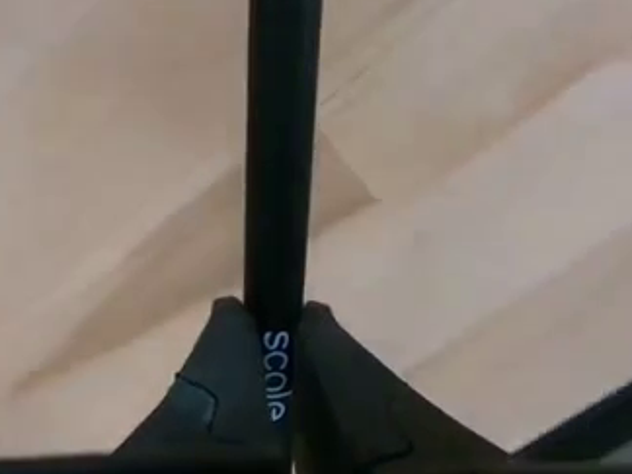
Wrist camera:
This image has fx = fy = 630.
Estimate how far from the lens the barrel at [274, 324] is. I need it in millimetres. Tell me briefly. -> Its depth is about 96 mm.
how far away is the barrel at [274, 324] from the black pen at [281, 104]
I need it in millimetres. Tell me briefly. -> Around 34 mm, point to point.
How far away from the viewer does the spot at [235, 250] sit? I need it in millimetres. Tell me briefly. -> It's about 163 mm away.
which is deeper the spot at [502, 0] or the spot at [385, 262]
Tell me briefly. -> Looks like the spot at [385, 262].
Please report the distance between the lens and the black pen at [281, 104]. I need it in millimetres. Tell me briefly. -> Its depth is about 79 mm.
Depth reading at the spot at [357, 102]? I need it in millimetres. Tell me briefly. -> The depth is 152 mm.
